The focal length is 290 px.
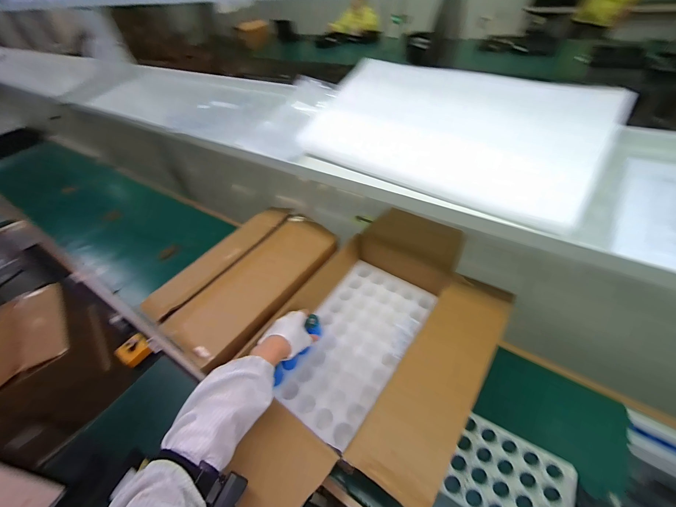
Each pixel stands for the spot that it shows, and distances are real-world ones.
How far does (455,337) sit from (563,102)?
0.429 meters

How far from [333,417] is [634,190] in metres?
0.650

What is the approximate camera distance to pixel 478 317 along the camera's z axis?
560 mm

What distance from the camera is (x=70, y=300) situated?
1358mm

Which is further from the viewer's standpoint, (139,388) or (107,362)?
(107,362)

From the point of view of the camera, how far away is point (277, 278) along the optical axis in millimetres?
774

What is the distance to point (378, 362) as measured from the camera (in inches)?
27.69

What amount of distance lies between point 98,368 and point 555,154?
5.886 feet

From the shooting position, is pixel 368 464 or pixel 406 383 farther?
pixel 406 383

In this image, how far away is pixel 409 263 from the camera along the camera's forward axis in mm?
851

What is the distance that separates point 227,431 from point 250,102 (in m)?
0.750

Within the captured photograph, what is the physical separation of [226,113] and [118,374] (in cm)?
131.3

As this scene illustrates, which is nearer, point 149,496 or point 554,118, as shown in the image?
point 149,496

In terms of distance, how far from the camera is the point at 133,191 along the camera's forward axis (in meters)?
1.737

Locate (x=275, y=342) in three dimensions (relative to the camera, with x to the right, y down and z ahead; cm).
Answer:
(-12.1, 17.2, 55.8)

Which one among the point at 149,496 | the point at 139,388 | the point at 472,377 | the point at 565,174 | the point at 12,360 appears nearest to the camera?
the point at 149,496

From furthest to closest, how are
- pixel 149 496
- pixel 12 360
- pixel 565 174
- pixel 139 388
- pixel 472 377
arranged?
pixel 12 360 → pixel 139 388 → pixel 472 377 → pixel 565 174 → pixel 149 496

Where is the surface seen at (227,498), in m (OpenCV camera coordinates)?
(-0.152, 0.337, 0.399)

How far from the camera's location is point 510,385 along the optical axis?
101.2 cm

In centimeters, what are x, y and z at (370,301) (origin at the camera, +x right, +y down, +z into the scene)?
(9.5, 13.8, 83.5)

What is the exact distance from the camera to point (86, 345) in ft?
4.255

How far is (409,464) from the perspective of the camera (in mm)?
464

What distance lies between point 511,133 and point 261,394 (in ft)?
2.023
